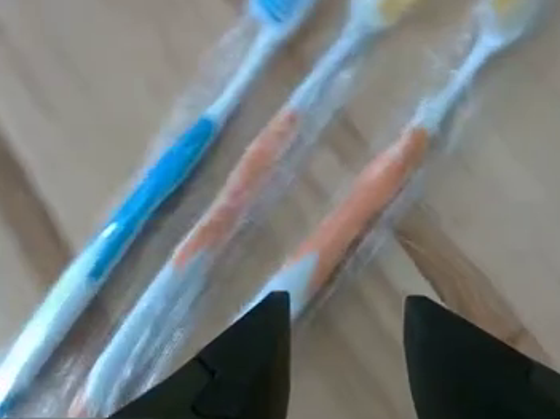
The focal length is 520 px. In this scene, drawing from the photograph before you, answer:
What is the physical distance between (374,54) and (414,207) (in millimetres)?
52

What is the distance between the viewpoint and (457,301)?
0.152 m

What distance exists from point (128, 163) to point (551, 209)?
0.136m

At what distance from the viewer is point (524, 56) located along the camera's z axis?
0.534 feet

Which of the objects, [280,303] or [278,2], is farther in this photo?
[278,2]

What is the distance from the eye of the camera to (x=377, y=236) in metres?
0.159

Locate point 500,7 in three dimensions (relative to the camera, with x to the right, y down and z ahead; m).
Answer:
(0.071, -0.066, 0.167)

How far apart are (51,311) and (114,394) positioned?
0.108 feet

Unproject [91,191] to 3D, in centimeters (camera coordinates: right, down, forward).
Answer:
(-6.3, -0.6, 17.6)

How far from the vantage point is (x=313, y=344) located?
0.156m

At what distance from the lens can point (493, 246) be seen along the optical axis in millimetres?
153

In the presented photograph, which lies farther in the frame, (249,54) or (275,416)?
(249,54)

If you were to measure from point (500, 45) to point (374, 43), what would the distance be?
4.0 centimetres

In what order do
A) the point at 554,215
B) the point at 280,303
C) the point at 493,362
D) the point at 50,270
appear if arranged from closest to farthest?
the point at 493,362
the point at 280,303
the point at 554,215
the point at 50,270

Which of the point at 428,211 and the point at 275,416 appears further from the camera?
the point at 428,211

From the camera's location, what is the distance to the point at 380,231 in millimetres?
159

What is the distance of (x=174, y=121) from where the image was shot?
176 mm

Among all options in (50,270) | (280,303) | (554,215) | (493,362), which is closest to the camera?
(493,362)

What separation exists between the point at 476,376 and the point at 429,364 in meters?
0.017

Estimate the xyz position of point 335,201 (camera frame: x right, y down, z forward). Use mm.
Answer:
(18, -2, 163)

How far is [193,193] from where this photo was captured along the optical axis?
0.171 metres

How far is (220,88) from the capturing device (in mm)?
175

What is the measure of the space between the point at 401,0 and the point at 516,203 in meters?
0.076
